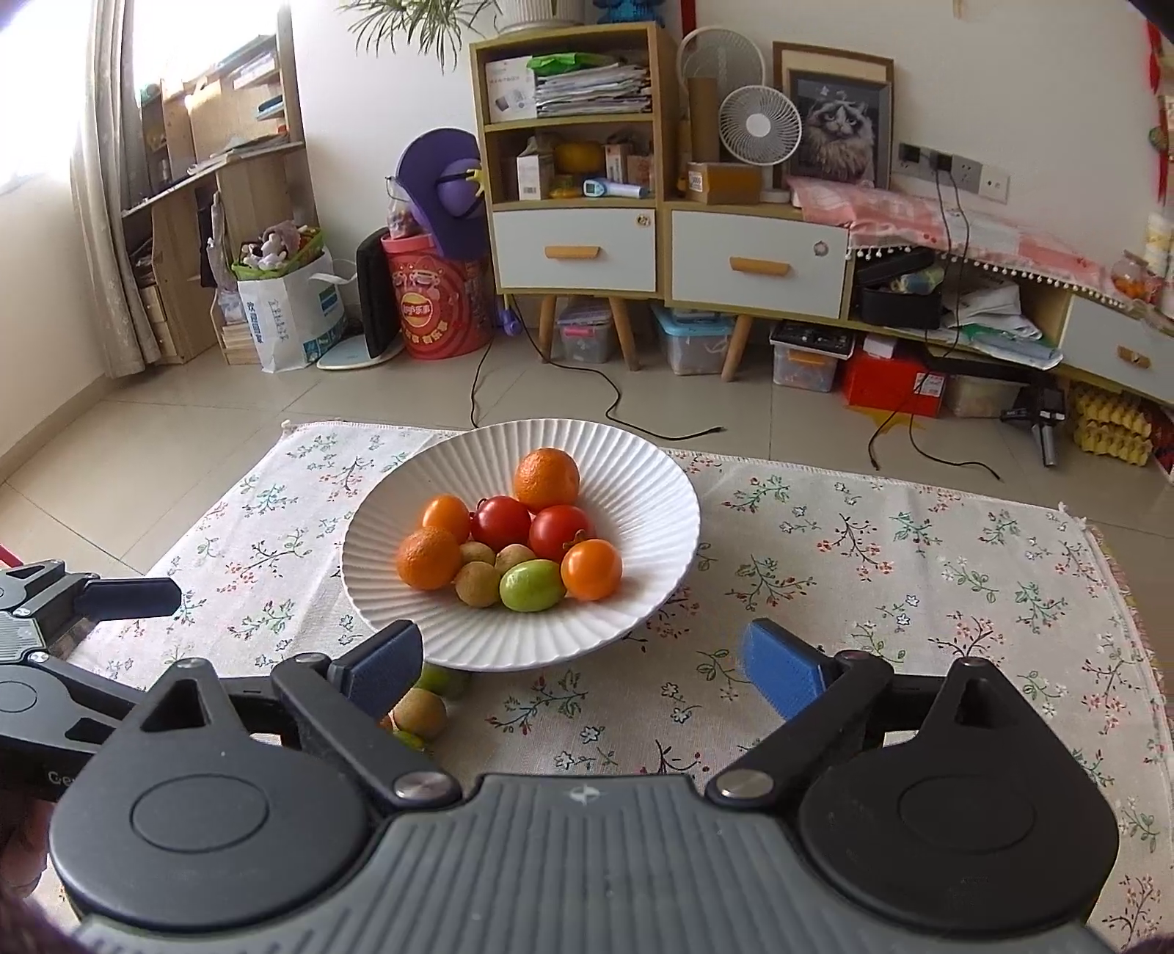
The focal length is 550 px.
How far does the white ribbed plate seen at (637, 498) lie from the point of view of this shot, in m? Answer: 0.331 m
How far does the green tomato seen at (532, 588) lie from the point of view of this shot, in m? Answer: 0.272 m
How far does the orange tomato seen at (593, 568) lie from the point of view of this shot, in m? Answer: 0.264 m
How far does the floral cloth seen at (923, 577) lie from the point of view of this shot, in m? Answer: 0.297 m
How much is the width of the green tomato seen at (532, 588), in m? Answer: 0.032 m
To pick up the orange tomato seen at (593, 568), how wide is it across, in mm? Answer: 30 mm
